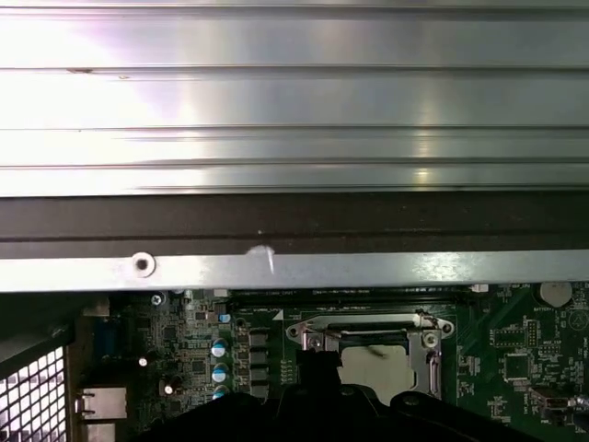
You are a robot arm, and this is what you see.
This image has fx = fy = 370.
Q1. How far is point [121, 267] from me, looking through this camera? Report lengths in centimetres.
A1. about 7.0 cm

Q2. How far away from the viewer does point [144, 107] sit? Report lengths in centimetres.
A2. about 23.3 cm

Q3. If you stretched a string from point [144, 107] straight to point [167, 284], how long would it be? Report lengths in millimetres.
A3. about 198 mm

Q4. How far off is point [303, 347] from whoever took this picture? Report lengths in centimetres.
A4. about 21.5 cm

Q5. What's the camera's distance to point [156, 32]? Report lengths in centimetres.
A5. about 22.9 cm

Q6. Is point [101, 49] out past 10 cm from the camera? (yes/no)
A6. yes

